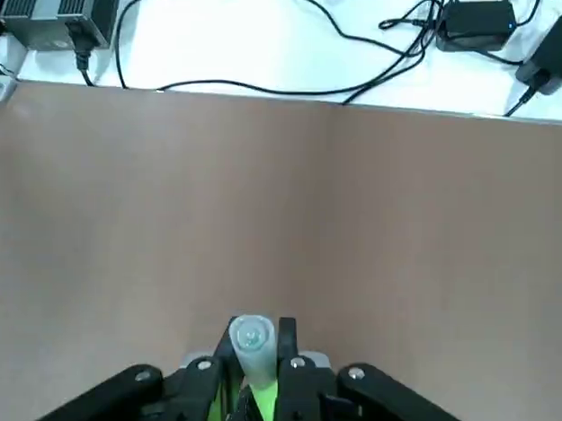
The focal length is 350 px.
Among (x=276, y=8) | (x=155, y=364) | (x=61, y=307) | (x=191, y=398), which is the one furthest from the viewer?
(x=276, y=8)

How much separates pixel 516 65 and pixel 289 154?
0.317m

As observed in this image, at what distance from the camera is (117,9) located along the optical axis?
51.3 cm

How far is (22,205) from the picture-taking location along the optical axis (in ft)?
1.379

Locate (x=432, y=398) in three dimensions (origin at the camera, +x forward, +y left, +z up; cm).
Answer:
(32.3, -14.3, -17.7)

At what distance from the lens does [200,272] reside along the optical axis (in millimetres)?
378

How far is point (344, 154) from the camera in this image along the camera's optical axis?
41.1 centimetres

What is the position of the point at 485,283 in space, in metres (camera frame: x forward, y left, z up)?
(0.353, -0.209, -0.075)

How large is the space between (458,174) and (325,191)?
0.152m

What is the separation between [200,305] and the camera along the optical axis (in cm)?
36.6

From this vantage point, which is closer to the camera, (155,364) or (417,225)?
(155,364)

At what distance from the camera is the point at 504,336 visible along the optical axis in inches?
13.20

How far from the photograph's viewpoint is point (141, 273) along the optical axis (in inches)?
15.06

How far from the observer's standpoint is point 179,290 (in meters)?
0.373

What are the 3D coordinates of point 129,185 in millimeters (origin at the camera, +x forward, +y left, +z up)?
(419, 183, 30)

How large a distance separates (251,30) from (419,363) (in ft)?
1.525

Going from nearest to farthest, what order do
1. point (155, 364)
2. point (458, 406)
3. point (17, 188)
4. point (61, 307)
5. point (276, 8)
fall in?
1. point (458, 406)
2. point (155, 364)
3. point (61, 307)
4. point (17, 188)
5. point (276, 8)

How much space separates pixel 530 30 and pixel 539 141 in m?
0.171

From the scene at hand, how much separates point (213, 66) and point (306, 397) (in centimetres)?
46.3

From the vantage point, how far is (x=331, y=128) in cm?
42.4

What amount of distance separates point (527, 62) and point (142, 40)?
507 millimetres

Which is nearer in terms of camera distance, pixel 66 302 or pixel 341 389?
pixel 341 389

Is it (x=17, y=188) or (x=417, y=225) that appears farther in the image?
(x=17, y=188)
